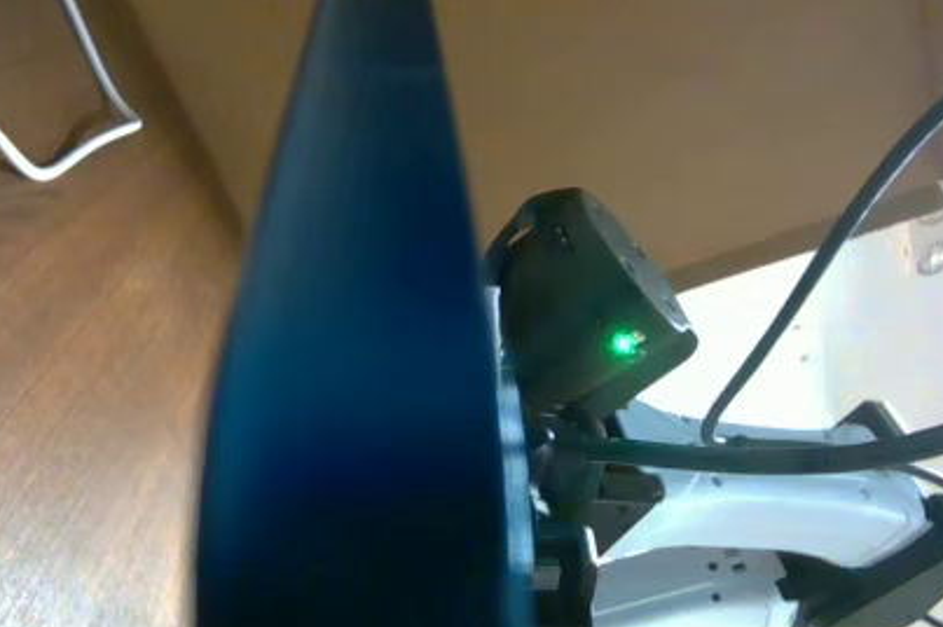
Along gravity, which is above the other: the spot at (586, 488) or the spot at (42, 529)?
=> It's the spot at (586, 488).
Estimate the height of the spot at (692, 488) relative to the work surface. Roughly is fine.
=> It's 31 cm up.
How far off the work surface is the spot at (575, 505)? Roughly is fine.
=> It's 26 cm up.
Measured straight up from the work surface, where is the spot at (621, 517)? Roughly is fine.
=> It's 28 cm up.
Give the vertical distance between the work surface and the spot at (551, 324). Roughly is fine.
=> Its height is 28 cm.
